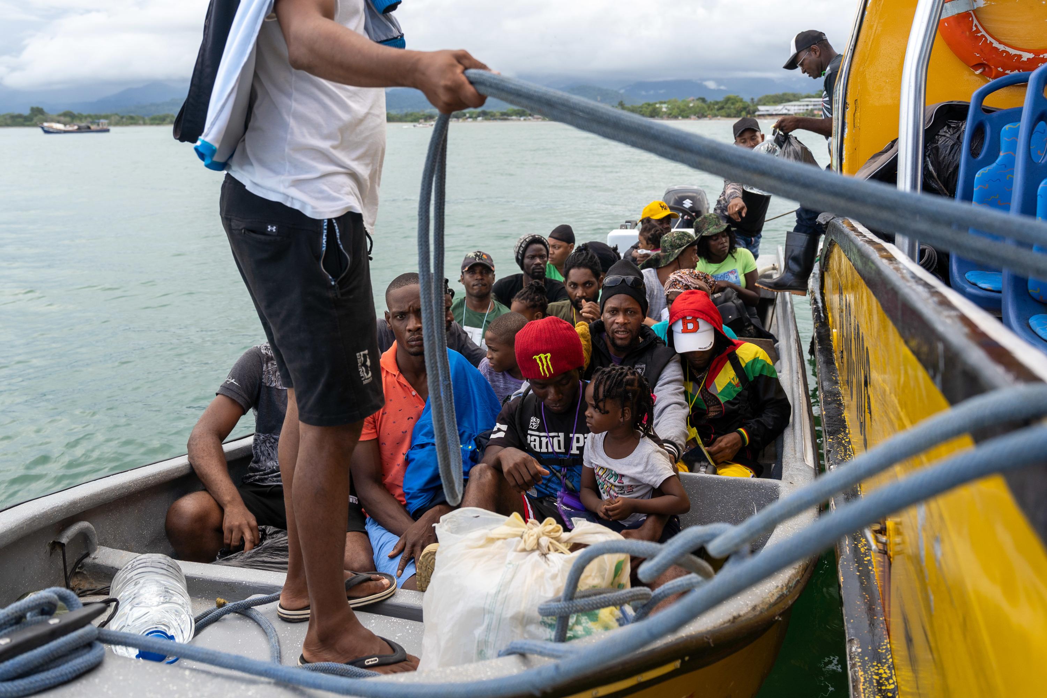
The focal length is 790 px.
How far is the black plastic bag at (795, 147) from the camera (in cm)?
597.7
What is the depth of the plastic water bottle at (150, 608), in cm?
228.1
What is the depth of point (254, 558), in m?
2.807
